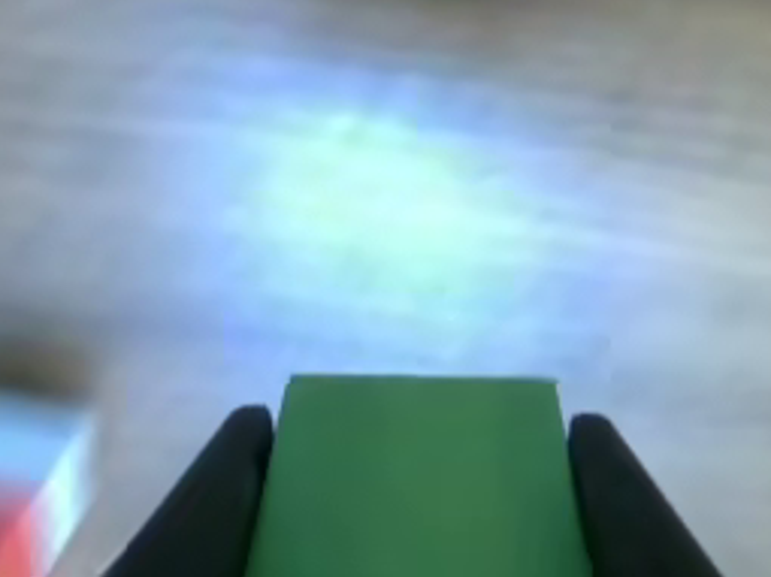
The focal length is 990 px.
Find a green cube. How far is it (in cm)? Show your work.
Location: (421, 566)
Edge pixels: (255, 536), (582, 536)
Size in the image = 582 - 255 = 327 px
Real size: about 2.6 cm
Depth = focal length * real size / size in the image = 990 * 2.6 / 327 = 7.9 cm
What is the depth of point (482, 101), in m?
0.19
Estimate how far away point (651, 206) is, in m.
0.19
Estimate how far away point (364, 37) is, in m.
0.19
